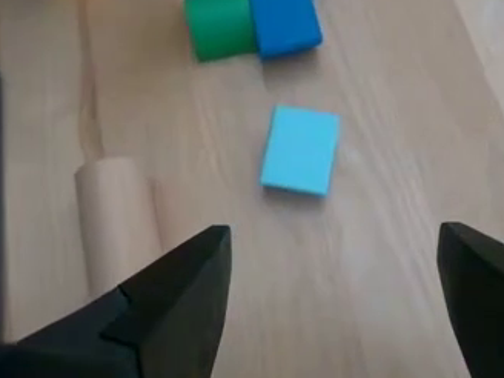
Would pushing the light blue block near x=301, y=149 to the left, as seen from the camera, move it toward the tan cylinder near x=114, y=218? yes
A gripper heading camera-left to come level with the tan cylinder near x=114, y=218 halts here. Which error is this, stopped short or overshot? stopped short
